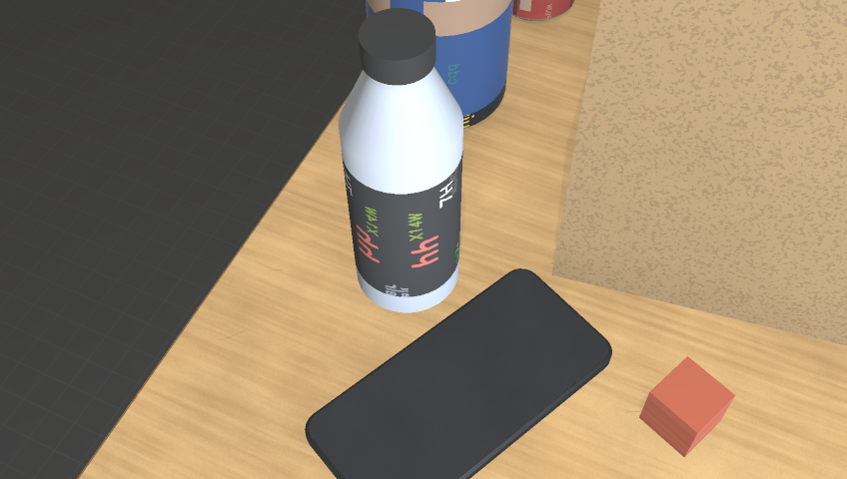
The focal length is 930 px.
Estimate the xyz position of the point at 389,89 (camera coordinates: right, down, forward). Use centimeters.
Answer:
(-1.4, -5.9, 36.5)

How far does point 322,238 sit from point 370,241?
0.076m

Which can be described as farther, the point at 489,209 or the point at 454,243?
the point at 489,209

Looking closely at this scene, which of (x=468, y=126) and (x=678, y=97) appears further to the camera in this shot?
(x=468, y=126)

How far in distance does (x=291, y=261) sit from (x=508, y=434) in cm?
15.0

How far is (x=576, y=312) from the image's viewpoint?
1.524 ft

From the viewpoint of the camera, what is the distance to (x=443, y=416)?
431mm

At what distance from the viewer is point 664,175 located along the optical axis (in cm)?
40.3

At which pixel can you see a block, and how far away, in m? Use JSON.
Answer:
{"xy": [686, 406], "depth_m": 0.413}

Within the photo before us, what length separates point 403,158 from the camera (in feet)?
1.248

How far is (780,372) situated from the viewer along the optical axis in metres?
0.452

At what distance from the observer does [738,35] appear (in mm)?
335

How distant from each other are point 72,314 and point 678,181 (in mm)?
1103

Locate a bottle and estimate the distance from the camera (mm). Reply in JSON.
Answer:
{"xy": [403, 165], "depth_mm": 382}

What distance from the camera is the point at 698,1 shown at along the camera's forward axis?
0.328 m

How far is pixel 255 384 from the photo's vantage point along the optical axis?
45.1 cm

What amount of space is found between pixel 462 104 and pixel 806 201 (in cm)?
20.2

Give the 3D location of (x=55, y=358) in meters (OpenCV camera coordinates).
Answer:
(-0.504, 0.164, 1.273)

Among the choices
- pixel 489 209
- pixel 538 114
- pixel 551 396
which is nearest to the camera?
pixel 551 396
